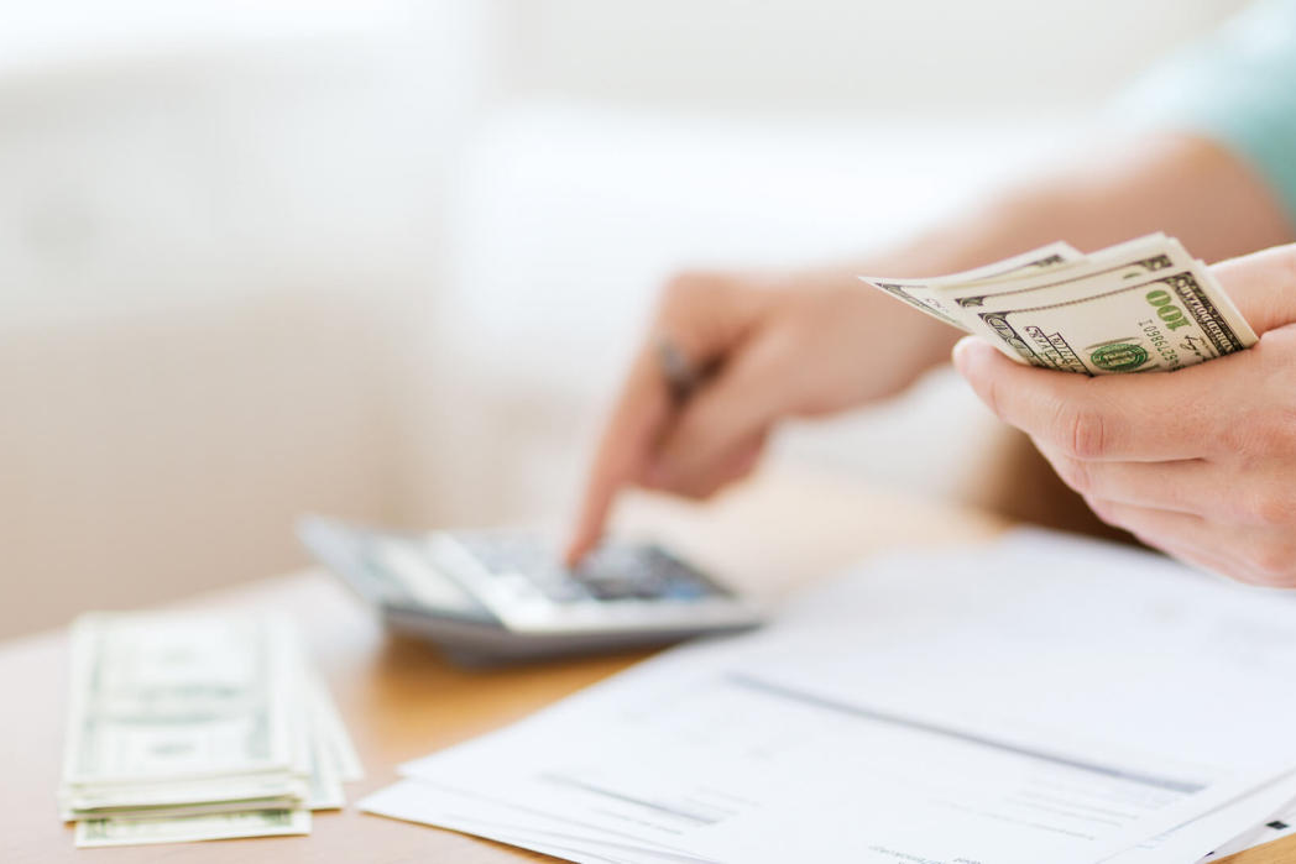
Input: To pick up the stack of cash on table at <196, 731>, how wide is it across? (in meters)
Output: Around 0.088 meters
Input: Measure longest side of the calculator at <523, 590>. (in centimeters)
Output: Around 16.0 centimeters
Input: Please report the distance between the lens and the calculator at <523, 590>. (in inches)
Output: Around 32.1 inches
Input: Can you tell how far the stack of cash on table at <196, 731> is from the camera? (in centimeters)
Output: Around 70.7 centimeters
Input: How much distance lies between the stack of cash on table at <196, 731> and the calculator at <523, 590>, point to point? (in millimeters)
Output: Around 144 millimeters
